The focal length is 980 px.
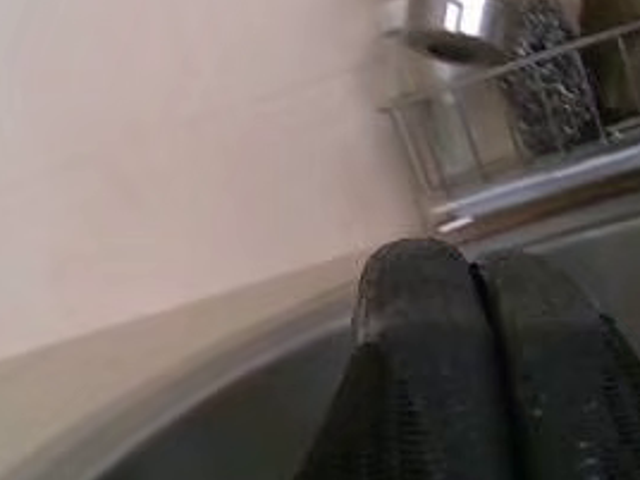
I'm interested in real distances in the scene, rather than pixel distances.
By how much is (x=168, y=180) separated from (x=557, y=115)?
270mm

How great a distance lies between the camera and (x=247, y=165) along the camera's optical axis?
63.5cm

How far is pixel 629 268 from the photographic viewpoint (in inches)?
18.59

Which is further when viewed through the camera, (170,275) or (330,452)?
(170,275)

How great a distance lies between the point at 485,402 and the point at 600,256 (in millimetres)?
429

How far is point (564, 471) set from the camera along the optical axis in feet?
0.207

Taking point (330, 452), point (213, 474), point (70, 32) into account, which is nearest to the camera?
point (330, 452)

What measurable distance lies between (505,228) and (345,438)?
1.516 feet

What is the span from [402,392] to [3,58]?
0.653 meters

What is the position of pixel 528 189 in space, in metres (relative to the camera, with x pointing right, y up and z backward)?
(0.111, 0.027, -0.508)

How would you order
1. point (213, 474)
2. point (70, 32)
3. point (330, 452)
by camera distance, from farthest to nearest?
point (70, 32)
point (213, 474)
point (330, 452)

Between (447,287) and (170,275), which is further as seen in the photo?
(170,275)

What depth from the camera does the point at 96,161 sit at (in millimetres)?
667

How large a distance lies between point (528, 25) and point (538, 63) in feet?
0.068

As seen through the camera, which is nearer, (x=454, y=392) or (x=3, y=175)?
(x=454, y=392)

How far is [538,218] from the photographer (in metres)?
0.514

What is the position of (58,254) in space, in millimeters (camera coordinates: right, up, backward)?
(-179, -9, -693)

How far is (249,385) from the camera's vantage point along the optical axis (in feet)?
1.531

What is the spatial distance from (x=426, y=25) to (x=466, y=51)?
0.055ft

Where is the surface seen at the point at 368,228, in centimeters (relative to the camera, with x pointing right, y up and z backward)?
(3.2, 0.8, -62.0)

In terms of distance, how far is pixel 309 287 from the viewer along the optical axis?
1.912 feet

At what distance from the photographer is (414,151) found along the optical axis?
58.8 centimetres

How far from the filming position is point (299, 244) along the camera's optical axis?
638 mm
